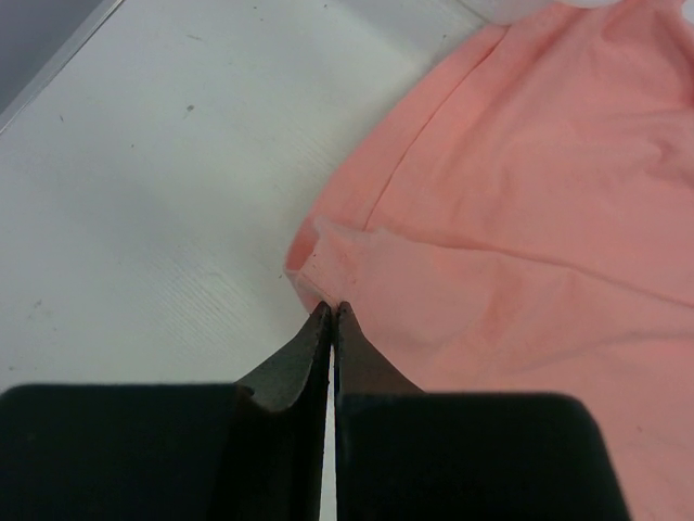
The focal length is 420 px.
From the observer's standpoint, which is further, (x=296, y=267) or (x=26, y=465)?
(x=296, y=267)

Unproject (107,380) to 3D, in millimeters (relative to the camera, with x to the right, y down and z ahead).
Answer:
(-168, 79, 285)

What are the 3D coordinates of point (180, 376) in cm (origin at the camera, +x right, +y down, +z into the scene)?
(-11.9, 7.7, 28.8)

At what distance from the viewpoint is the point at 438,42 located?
29.7cm

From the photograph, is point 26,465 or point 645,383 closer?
point 26,465

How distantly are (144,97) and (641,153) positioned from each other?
35.3cm

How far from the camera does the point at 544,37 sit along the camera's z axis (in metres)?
0.299

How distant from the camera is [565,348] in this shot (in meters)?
0.297

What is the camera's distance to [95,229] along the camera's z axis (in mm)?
285

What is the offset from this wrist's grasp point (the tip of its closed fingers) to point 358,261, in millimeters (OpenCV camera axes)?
(11, -26, 131)

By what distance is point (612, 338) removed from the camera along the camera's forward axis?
29.8 cm

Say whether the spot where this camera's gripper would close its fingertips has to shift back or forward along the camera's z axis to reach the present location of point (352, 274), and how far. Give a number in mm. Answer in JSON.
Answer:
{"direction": "forward", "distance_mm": 129}

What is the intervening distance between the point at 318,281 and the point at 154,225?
12.6 centimetres

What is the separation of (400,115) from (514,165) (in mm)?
87

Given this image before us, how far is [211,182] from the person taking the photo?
0.289 meters

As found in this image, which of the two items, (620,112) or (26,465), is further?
(620,112)

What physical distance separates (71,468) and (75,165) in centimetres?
31.6

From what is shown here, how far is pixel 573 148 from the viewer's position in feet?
0.977

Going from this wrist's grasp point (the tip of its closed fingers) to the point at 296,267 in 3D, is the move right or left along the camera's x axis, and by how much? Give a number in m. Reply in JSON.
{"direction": "left", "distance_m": 0.030}

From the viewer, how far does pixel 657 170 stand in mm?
302

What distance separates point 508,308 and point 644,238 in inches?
4.46

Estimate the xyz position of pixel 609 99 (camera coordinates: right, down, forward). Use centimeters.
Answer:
(18.4, -11.8, 30.1)

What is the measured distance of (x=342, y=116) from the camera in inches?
11.54

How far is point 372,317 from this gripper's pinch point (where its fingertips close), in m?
0.136

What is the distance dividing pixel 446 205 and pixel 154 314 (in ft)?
0.699
